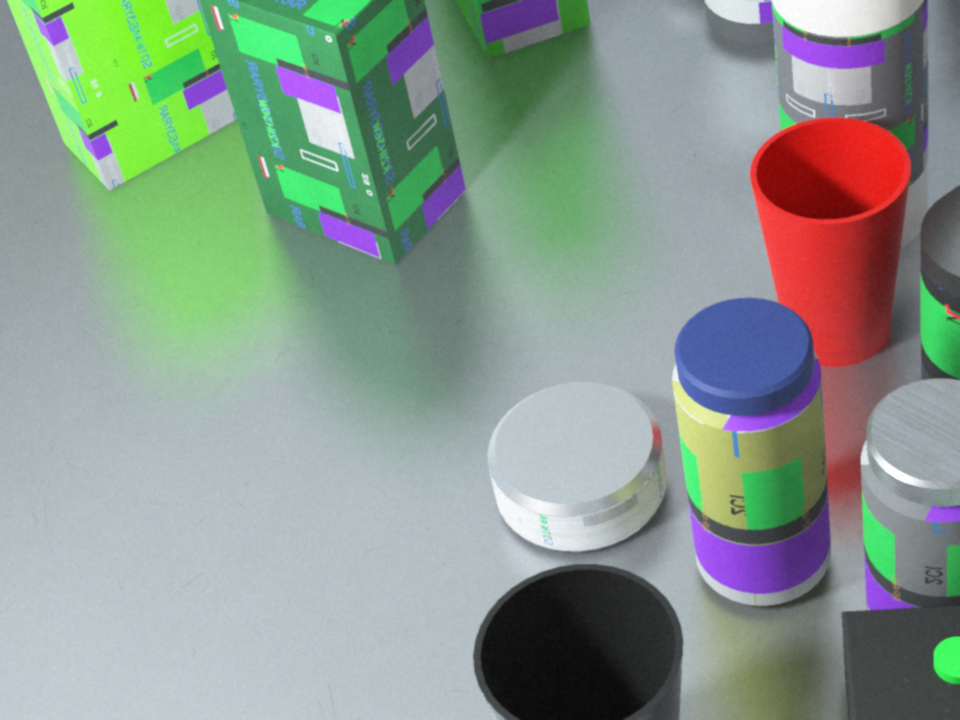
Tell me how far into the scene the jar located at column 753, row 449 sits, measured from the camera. 867 mm.
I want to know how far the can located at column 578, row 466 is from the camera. 983 mm.
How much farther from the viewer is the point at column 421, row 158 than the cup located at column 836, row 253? 158 mm.
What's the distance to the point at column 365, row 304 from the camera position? 1133 mm.
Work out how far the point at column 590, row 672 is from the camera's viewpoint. 889 mm.
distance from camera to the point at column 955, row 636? 867 mm.
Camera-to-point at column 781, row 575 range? 932 mm.
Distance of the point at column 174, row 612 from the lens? 1007 mm.
